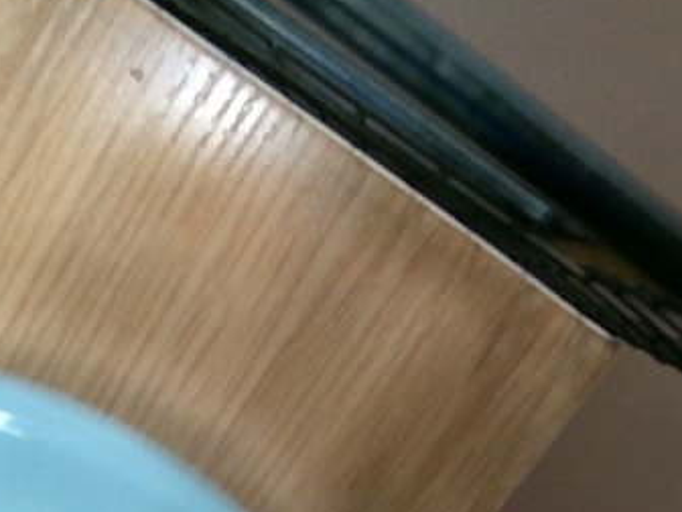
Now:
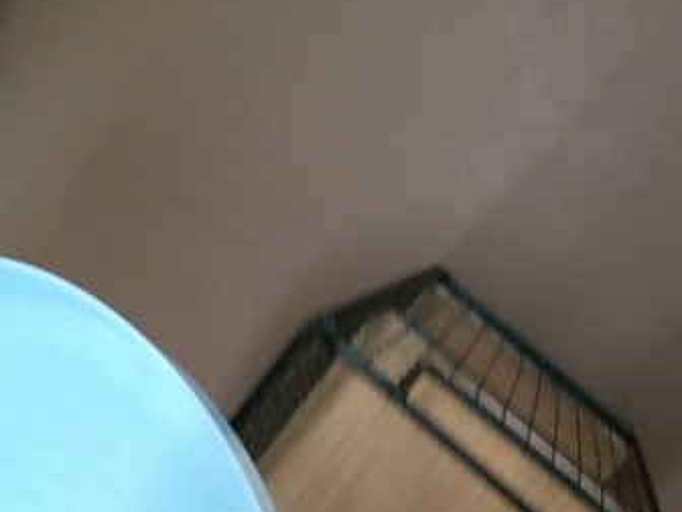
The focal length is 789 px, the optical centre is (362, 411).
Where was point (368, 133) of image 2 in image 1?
out of view
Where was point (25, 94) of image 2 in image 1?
out of view
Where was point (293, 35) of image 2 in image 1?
out of view
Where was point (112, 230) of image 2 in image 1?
out of view
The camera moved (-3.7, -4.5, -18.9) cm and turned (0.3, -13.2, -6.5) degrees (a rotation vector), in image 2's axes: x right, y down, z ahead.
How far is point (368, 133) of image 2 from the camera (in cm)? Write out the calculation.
In image 1: out of view, so can't triangulate
Depth ≈ 46.4 cm
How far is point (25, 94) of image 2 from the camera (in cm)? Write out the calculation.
In image 1: out of view, so can't triangulate
Depth ≈ 51.3 cm
